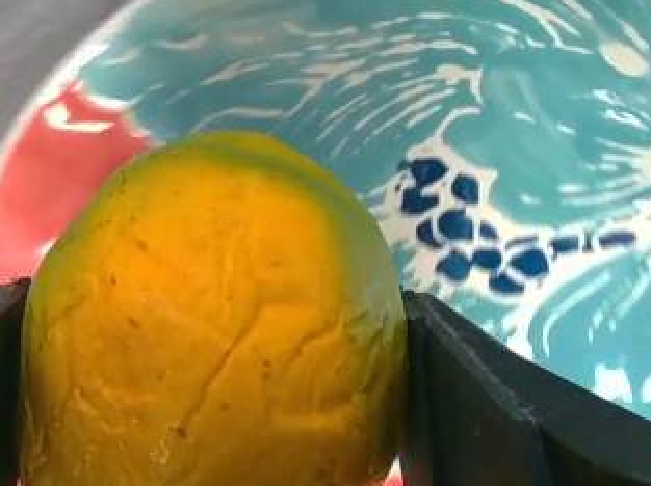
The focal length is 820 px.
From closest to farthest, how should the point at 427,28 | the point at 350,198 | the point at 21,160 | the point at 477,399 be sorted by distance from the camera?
1. the point at 477,399
2. the point at 350,198
3. the point at 427,28
4. the point at 21,160

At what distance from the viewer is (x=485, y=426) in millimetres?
102

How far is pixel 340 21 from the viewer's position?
15.8cm

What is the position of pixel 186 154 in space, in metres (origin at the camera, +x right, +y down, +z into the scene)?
(-0.021, -0.013, 0.120)

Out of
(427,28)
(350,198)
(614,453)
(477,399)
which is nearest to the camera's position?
(614,453)

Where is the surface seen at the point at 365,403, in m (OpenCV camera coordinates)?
(0.005, 0.023, 0.117)

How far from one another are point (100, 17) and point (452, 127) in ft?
0.29

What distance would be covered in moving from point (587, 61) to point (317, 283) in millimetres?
73

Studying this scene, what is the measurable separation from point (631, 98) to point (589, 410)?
3.04 inches

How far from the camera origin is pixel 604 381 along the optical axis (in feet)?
0.58

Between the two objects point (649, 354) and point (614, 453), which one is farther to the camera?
point (649, 354)

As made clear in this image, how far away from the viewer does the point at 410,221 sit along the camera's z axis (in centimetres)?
17.6

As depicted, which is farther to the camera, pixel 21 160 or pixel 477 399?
pixel 21 160

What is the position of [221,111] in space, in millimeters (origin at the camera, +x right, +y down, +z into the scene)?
(-22, -28, 172)

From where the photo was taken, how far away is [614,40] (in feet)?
0.48

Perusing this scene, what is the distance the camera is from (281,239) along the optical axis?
113 mm

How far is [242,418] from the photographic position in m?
0.11

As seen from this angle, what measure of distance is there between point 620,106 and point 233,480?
9.8 cm

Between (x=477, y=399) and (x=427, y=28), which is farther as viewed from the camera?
(x=427, y=28)

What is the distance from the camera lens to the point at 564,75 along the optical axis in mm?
154

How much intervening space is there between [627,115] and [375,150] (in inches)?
1.89

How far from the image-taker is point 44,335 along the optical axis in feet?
0.37

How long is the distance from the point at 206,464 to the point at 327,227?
0.04 meters
